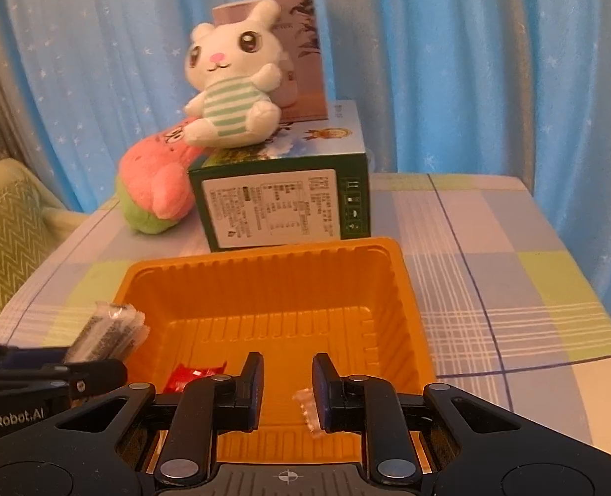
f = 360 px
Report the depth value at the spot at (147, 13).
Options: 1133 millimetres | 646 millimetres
646 millimetres

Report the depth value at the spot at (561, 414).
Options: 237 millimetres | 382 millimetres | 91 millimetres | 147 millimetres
237 millimetres

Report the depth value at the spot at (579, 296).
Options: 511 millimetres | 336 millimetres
336 millimetres

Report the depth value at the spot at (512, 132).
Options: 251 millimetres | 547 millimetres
547 millimetres

